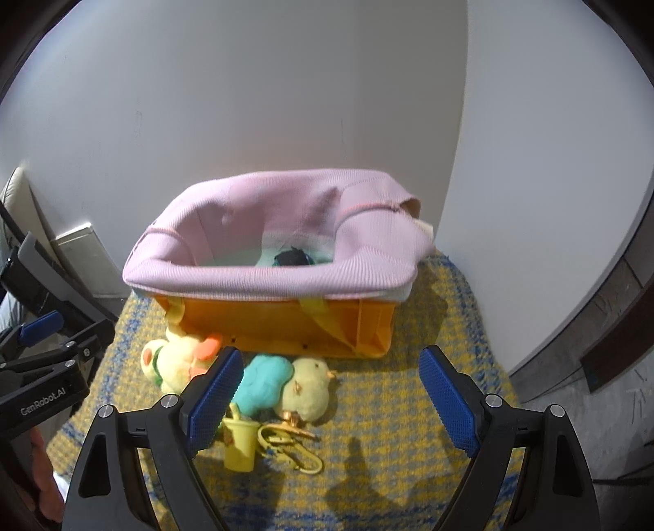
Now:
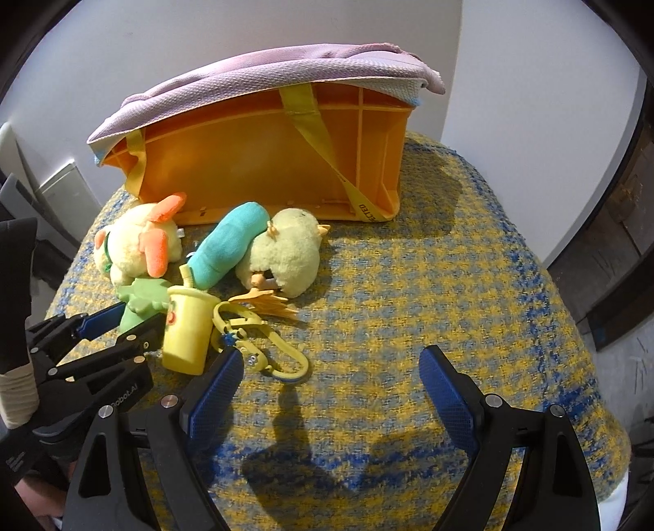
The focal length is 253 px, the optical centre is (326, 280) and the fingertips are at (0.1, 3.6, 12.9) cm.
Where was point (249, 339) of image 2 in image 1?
[283, 451]
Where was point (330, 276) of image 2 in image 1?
[336, 403]
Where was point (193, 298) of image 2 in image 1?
[243, 427]
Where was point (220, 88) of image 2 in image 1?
[250, 291]
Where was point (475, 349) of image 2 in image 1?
[435, 452]
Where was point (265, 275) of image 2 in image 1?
[292, 413]
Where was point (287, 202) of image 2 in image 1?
[303, 341]
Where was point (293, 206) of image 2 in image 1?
[308, 353]
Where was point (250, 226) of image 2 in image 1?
[280, 380]
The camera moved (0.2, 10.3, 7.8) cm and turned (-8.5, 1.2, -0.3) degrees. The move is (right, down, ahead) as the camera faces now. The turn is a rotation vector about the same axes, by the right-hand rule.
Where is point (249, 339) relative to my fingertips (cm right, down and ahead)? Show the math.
Same point in image 1: (283, 451)
Lens distortion: too large to triangulate
Depth: about 16.8 cm
Right of the camera: about -5.4 cm
Down from the camera: about 4.1 cm
From the fingertips = (right, down, depth) - fingertips = (-5.4, 4.1, 16.8) - (0.1, 3.6, 12.9) = (-5.5, 0.5, 3.9) cm
Between the fingers? no
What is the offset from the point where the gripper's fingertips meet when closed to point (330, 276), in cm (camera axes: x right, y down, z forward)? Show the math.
Same point in image 1: (336, 403)
Lens distortion: too large to triangulate
Depth: about 19.6 cm
Right of the camera = (x - centre x) * depth / focal length = (330 - 326) * 19.6 / 253 = 0.3 cm
Down from the camera = (y - centre y) * depth / focal length = (276 - 280) * 19.6 / 253 = -0.3 cm
From the fingertips = (right, down, depth) - fingertips = (0.3, -0.3, 19.6) - (0.1, 3.6, 12.9) = (0.2, -3.9, 6.7) cm
Between the fingers? no
